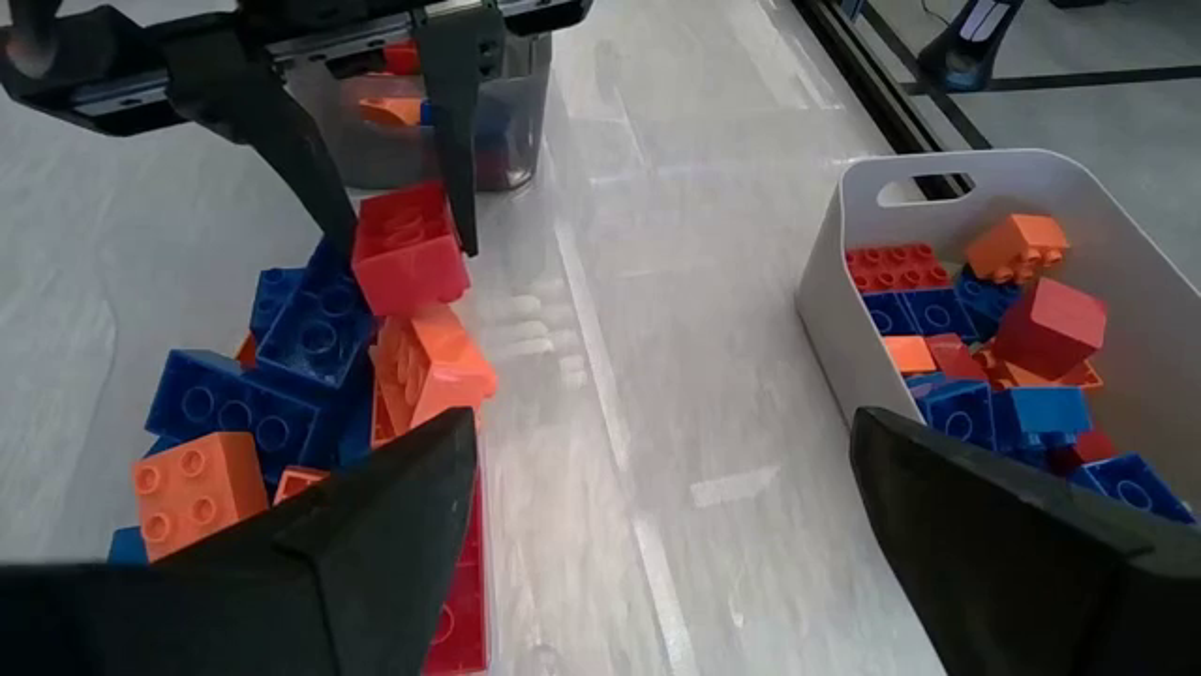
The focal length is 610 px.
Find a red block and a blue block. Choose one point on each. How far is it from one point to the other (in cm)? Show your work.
Red block: pixel (1053, 325), depth ~ 27.0 cm
Blue block: pixel (1119, 477), depth ~ 25.0 cm
Gap in the image plane ~ 6.5 cm
Depth gap = 27.0 - 25.0 = 2.0 cm
Total distance = sqrt(gap in the image plane**2 + depth gap**2) = sqrt(6.5**2 + 2.0**2) = 6.8 cm
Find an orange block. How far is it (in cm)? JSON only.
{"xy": [197, 481], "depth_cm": 19.8}
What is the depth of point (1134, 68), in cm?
219.6
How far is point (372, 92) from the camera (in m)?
0.330
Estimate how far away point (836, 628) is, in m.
0.252
